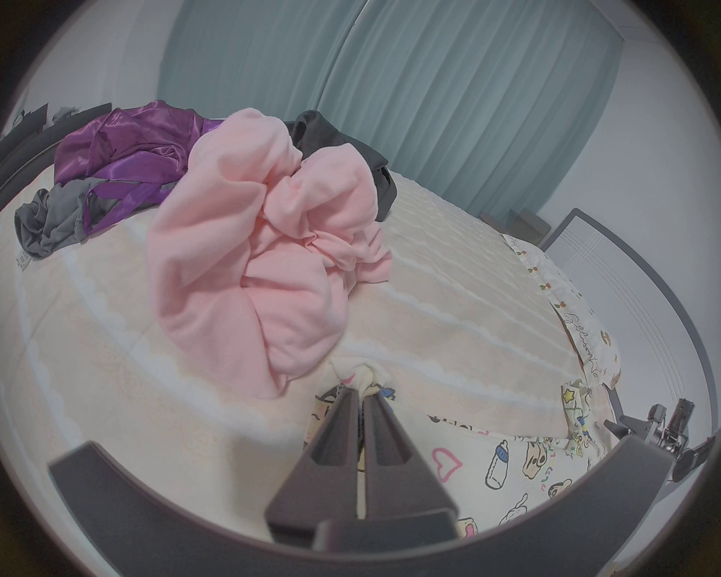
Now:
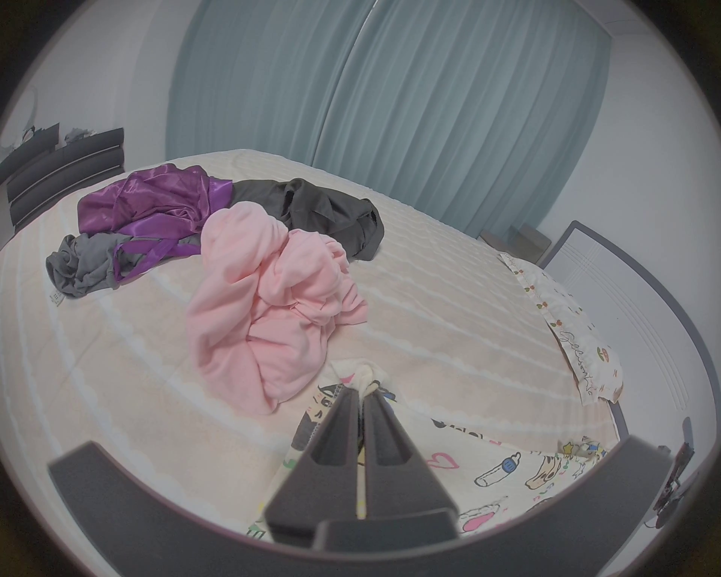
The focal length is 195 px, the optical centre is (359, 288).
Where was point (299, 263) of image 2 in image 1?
[327, 174]
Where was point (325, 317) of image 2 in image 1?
[352, 259]
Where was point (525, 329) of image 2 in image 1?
[534, 307]
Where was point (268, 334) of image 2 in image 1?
[277, 273]
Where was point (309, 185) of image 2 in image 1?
[324, 120]
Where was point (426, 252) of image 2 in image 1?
[435, 222]
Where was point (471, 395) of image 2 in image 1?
[501, 368]
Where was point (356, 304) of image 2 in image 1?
[380, 256]
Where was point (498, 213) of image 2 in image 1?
[498, 196]
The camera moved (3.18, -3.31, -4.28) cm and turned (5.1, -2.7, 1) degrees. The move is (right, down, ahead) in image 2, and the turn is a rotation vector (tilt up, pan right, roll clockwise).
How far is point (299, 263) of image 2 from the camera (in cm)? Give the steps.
Match in image 1: (327, 174)
Lens distortion: too large to triangulate
Estimated depth: about 14.3 cm
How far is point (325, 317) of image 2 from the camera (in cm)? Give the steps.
Match in image 1: (352, 259)
Lens distortion: small
Without the rotation = (352, 259) rotated by (-5.1, 2.7, -1) degrees = (361, 277)
Disparity in y = 277 - 317 = -40 px
Pixels from centre = 277 - 288 = -11 px
Depth = (focal length * move down - pixels from centre * move ahead) / disparity = (195 * (-3.31) - (-11) * (-4.28)) / (-40) = (-645.45 - 47.08) / (-40) = -692.53 / (-40) = 17.3 cm
